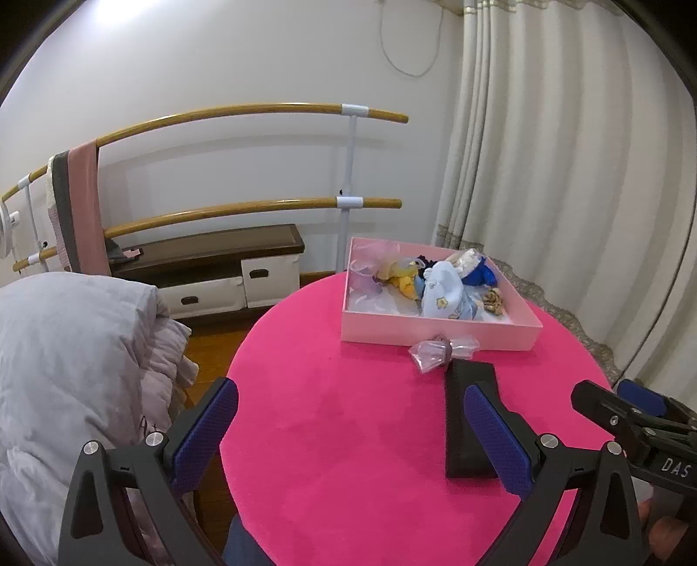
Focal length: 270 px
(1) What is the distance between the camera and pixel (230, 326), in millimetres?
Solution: It's 1628 mm away.
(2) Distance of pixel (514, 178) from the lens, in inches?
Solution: Depth: 49.0 in.
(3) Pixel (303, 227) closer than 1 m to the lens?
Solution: No.
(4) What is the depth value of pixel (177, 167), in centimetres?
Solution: 125.8 cm, roughly.
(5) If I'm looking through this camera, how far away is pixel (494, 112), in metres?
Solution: It's 1.217 m away.
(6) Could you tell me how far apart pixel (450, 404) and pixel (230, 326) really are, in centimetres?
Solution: Around 161.9 cm.
